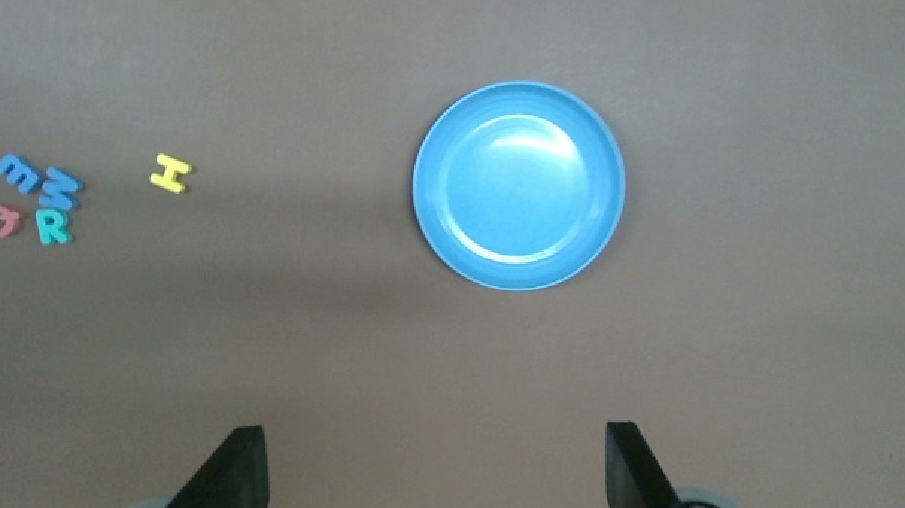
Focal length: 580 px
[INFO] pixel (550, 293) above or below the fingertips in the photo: Above.
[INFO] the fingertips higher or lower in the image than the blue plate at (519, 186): Lower.
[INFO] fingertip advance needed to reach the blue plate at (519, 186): 15.9 inches.
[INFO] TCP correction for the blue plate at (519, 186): 2.2 inches right; 1.8 inches up.
